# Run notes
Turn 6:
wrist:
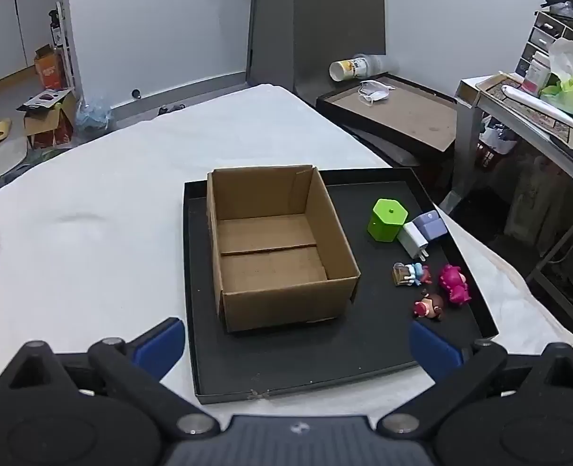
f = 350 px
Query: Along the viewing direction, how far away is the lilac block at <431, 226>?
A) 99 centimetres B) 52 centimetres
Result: B
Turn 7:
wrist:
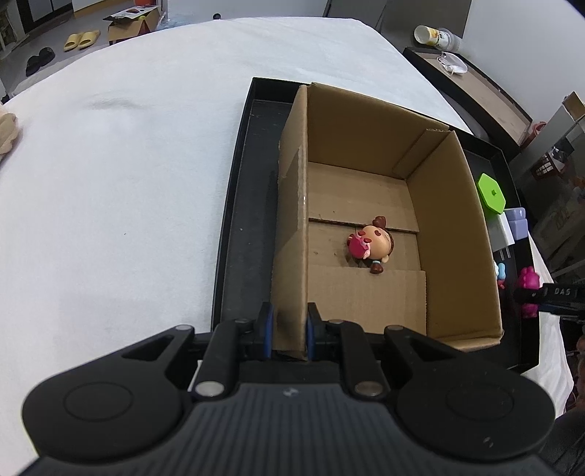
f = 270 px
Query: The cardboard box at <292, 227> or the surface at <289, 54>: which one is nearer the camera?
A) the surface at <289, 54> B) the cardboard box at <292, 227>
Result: B
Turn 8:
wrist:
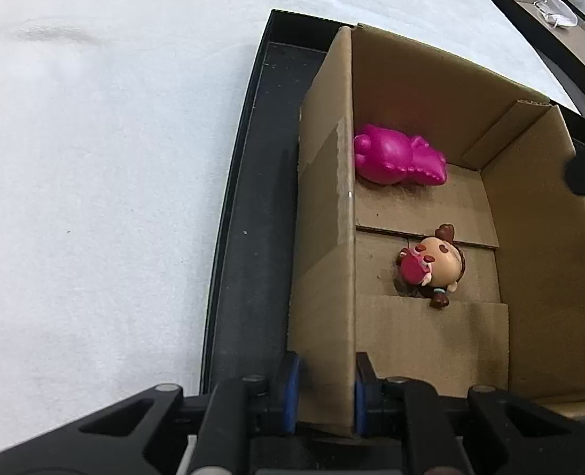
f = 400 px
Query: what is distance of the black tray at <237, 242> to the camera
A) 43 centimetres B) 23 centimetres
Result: B
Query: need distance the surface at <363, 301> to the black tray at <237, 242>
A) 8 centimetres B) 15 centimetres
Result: A
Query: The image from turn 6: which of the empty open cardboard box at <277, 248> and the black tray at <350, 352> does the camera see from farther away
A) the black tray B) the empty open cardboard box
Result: B
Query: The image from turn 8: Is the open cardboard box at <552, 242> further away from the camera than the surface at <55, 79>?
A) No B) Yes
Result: A
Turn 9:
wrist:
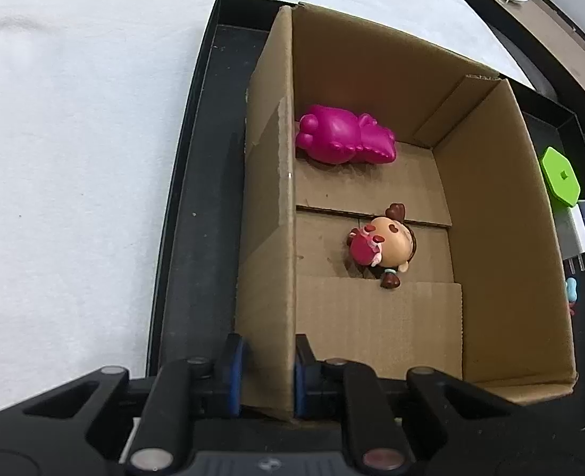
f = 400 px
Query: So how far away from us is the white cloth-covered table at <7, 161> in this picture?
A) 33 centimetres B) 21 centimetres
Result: B
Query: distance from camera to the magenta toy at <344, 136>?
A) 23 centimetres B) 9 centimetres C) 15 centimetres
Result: A
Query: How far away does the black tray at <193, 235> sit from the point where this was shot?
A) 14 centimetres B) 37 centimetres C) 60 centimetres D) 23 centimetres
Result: D
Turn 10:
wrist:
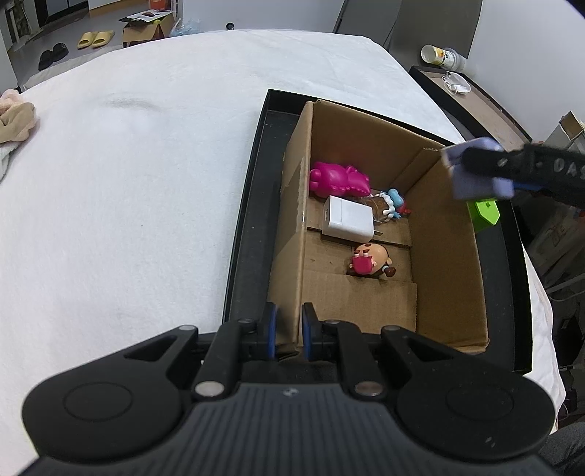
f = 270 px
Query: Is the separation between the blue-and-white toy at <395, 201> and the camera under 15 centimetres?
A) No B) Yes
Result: A
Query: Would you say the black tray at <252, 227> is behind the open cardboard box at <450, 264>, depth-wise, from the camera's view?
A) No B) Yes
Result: B
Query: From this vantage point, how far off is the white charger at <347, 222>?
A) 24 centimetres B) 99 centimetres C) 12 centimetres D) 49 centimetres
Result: A
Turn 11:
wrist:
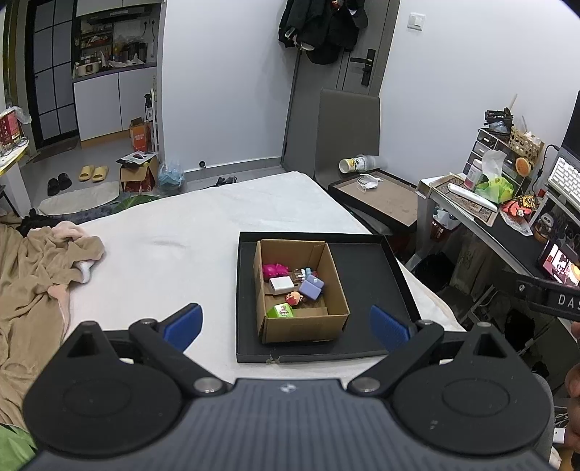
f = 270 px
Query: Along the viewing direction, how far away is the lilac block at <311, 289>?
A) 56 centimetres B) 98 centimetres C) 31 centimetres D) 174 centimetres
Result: A
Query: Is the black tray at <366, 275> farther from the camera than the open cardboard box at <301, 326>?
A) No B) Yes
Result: B
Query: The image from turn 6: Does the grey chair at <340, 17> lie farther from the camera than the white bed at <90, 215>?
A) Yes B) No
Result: A
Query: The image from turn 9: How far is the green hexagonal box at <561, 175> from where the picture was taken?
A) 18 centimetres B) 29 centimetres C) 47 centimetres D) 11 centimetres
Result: B
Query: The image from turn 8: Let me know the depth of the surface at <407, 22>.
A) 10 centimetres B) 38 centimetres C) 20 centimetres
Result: B
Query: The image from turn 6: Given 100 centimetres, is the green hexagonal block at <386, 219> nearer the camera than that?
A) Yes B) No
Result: A
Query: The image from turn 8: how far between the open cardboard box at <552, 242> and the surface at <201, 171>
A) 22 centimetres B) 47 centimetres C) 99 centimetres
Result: A
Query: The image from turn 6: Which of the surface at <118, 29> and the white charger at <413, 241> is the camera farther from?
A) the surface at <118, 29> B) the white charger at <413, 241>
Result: A
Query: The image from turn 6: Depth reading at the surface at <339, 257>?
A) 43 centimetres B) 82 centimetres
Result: A
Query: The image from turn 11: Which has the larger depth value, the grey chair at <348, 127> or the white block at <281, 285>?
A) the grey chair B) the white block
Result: A
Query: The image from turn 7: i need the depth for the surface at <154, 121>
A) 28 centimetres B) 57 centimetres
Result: A
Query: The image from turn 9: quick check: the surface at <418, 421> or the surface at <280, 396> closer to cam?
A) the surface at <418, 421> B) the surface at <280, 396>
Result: A
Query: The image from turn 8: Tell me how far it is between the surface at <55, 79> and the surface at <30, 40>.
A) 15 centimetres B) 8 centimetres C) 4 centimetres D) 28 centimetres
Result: B
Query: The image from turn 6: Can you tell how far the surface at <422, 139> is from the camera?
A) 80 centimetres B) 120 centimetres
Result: A
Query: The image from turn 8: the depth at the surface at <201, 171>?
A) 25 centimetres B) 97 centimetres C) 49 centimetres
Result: A
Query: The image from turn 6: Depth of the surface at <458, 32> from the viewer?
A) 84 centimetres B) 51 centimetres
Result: A
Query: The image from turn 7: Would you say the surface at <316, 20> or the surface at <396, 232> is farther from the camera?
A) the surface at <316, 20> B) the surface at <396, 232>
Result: A
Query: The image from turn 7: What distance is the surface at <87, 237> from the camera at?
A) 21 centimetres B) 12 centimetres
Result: A
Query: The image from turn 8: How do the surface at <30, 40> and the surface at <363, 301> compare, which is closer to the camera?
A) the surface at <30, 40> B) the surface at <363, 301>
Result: B
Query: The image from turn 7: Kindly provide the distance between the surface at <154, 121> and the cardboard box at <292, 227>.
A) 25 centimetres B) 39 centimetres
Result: A
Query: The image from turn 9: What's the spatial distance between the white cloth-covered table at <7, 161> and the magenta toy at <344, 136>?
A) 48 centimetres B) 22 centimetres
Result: B
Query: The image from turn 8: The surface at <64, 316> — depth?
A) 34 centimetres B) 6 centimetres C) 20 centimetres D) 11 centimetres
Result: C
